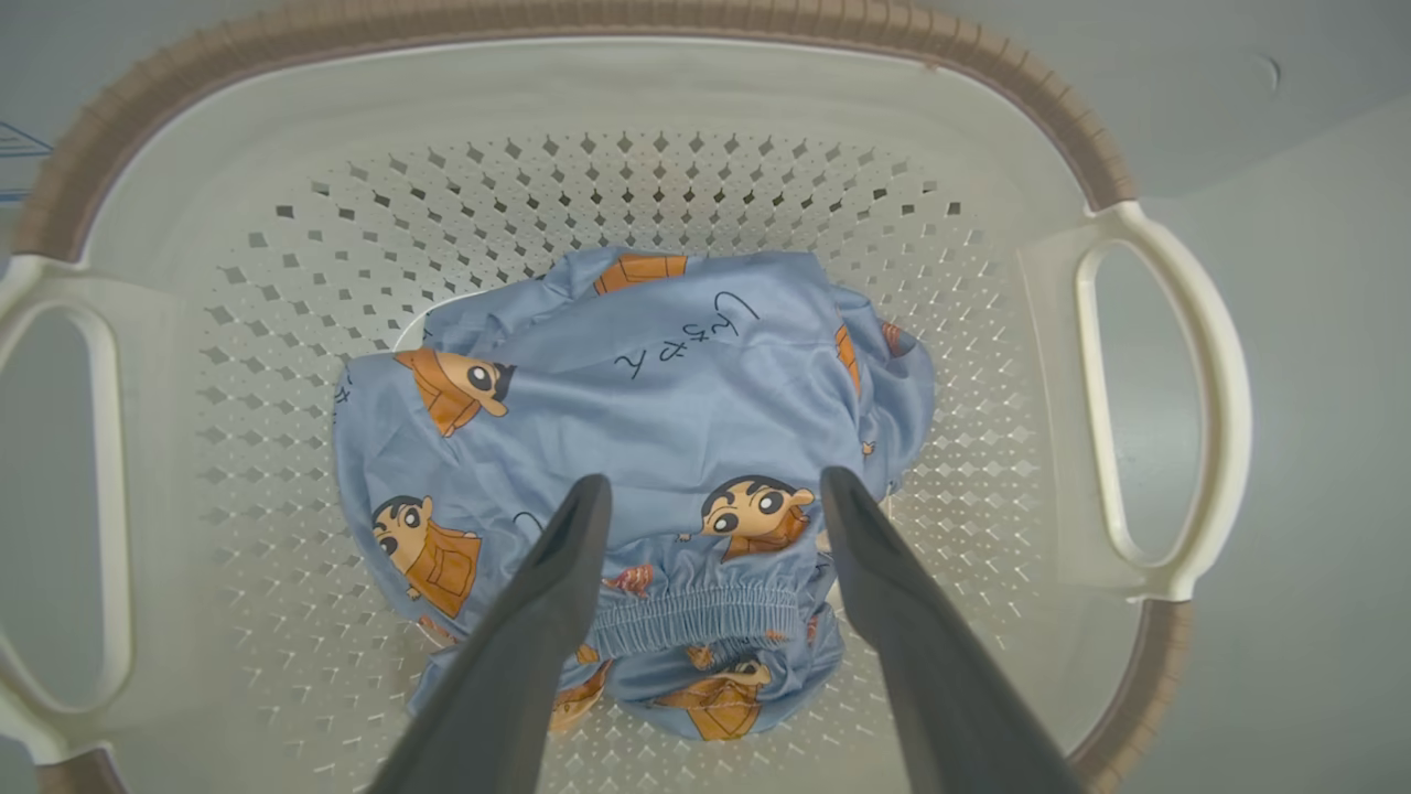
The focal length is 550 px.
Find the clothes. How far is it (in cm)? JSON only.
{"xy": [661, 398], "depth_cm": 18.1}
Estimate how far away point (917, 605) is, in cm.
7.5
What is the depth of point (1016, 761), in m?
0.056
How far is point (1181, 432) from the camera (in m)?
0.313
